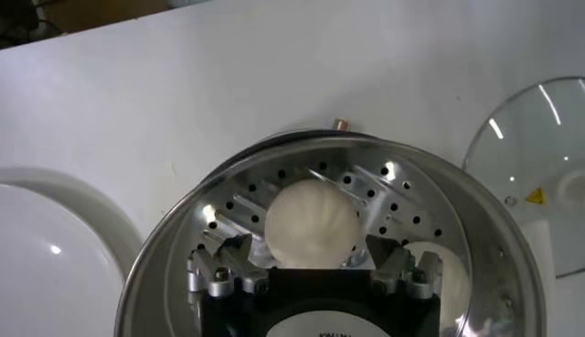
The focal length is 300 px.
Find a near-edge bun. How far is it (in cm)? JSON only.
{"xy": [311, 224], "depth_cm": 21.7}
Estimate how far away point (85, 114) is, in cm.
37.8
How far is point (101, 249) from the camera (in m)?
0.384
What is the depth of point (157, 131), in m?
0.388
